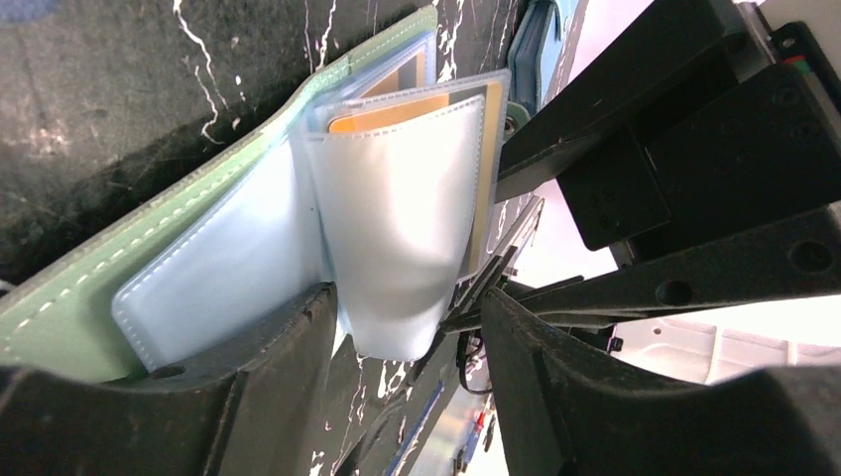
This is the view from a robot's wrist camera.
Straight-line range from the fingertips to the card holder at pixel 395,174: 4.7 cm.
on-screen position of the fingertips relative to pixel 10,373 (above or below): Above.
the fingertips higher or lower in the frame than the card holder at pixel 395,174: Lower.
